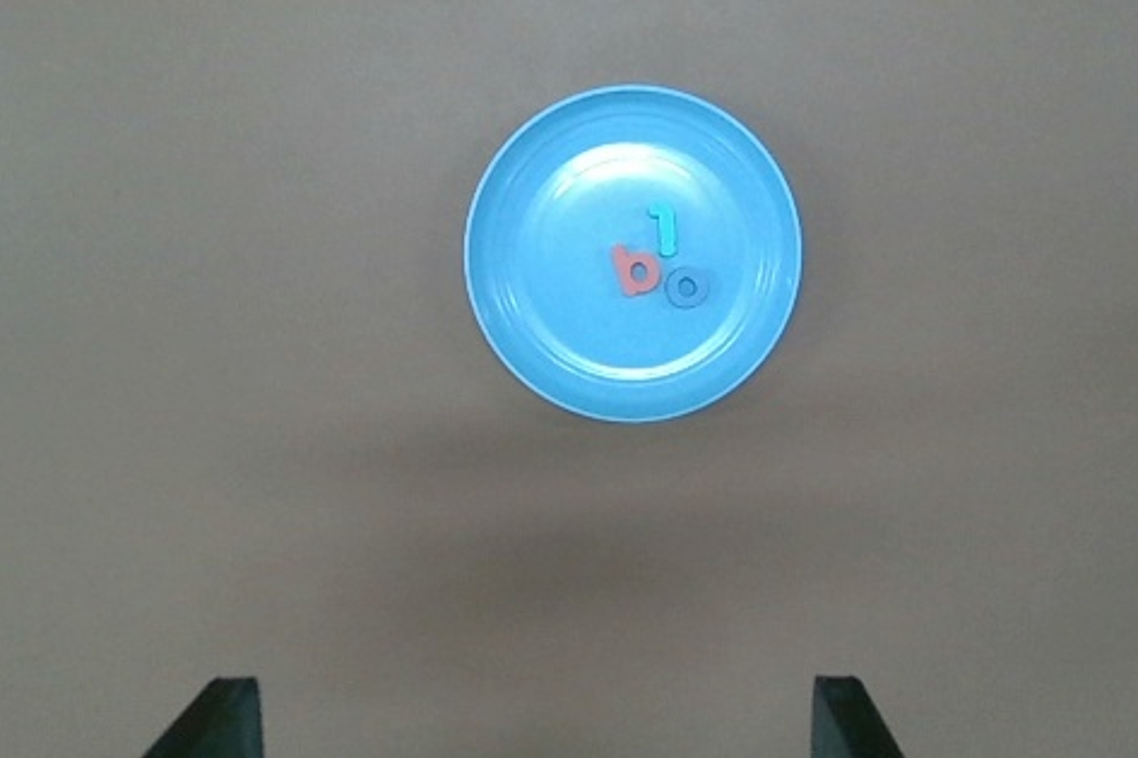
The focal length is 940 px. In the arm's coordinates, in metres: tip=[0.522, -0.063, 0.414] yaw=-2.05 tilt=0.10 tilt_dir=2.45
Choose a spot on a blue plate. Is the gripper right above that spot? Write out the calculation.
Blue plate: at (631, 239)
Spot straight below the gripper: (596, 324)
Offset right in the picture ≈ 0.022 m
Offset up in the picture ≈ 0.051 m
Picture right, in the arm's axes = (cos(yaw), sin(yaw)) = (cos(-2.05), sin(-2.05)) = (-0.461, -0.887)
Picture up, in the arm's axes = (-sin(yaw), cos(yaw)) = (0.887, -0.461)
Move = offset right · picture right + offset up · picture up = 0.022 · (-0.461, -0.887) + 0.051 · (0.887, -0.461) = (0.035, -0.043) m
Goal = tip + move = (0.522, -0.063) + (0.035, -0.043) = (0.557, -0.106) m
Distance to move = √(0.035² + (-0.043)²) = 0.055 m
Lined up (within 0.02 m)? 0.055 ≥ 0.02, so no
